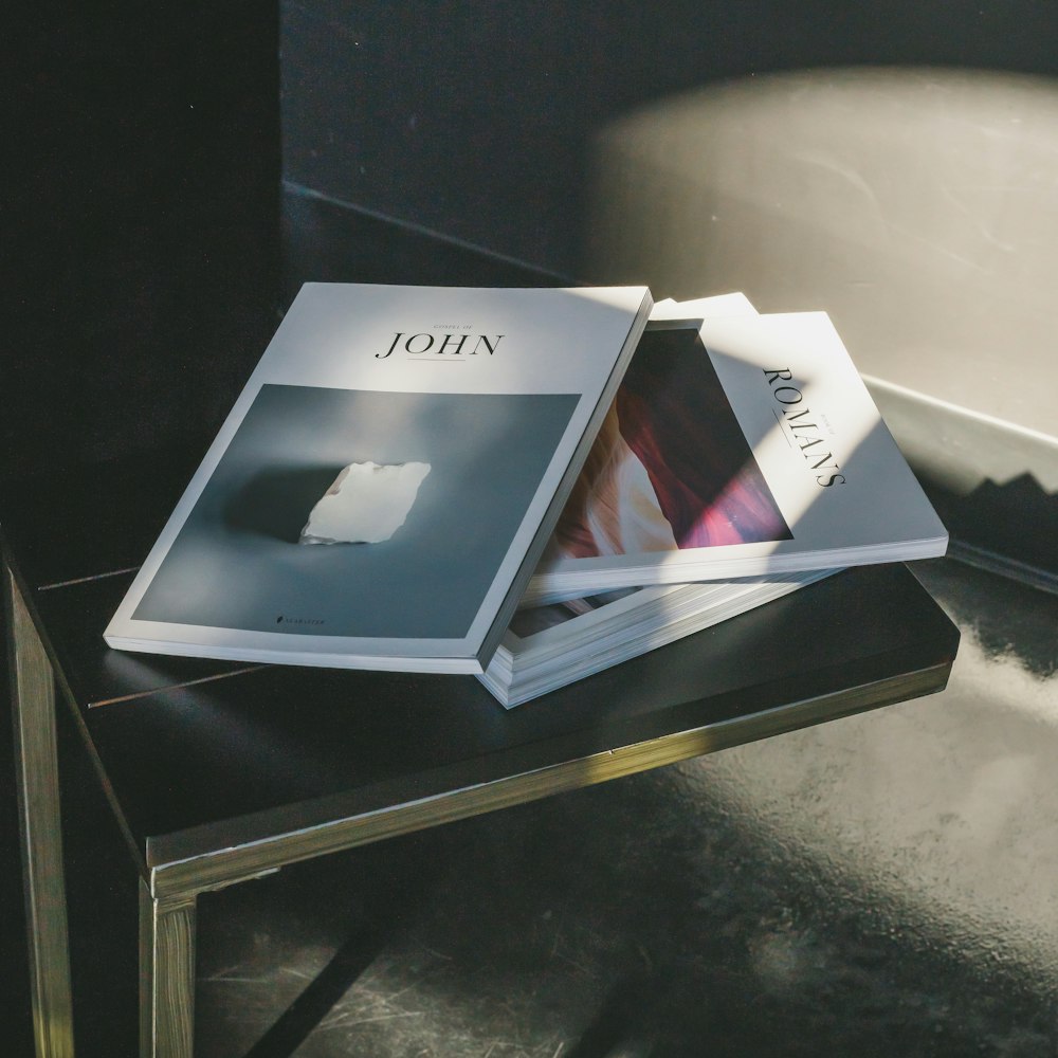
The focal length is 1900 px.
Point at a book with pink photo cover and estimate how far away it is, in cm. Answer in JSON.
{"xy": [736, 461], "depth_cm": 96.7}
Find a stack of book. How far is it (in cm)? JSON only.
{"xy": [524, 487], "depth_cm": 90.3}
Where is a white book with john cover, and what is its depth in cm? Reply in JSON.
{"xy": [384, 478], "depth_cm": 91.9}
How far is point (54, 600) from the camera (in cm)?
92.6
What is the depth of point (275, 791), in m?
0.826
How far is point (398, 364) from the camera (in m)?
0.985
